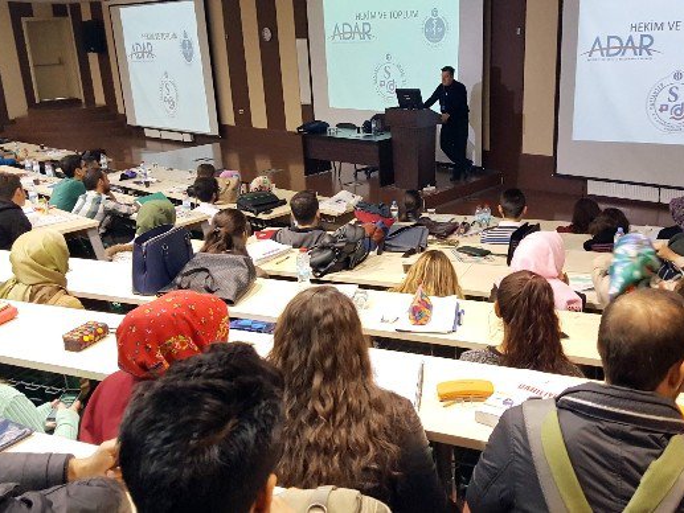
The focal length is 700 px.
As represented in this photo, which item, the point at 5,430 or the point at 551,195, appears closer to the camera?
the point at 5,430

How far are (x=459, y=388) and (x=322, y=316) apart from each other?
650 millimetres

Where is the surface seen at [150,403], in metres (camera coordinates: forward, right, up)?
(1.04, -0.29, -0.22)

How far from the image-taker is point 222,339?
7.20ft

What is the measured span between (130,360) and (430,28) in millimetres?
8056

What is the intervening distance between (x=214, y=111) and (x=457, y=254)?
29.7ft

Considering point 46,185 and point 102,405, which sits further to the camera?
point 46,185

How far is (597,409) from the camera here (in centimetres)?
146

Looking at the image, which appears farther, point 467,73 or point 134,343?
point 467,73

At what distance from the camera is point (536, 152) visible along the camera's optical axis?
885 centimetres

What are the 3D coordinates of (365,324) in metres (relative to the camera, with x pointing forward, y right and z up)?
(3.13, 0.11, -0.31)

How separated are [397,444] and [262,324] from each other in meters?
1.63

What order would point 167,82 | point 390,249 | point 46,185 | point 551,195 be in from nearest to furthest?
point 390,249, point 46,185, point 551,195, point 167,82

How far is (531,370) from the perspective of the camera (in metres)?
2.51

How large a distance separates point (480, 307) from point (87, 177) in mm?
4419

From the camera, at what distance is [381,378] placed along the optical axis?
253 centimetres

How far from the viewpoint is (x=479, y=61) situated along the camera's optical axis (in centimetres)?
882

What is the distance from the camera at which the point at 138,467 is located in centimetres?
100

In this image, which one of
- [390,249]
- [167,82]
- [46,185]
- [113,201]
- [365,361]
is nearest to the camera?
[365,361]

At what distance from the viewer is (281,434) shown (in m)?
1.09

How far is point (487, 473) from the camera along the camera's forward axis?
1629mm

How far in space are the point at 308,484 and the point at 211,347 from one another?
2.32 ft

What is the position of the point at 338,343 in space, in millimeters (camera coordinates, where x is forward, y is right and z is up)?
(1950, -12, -242)
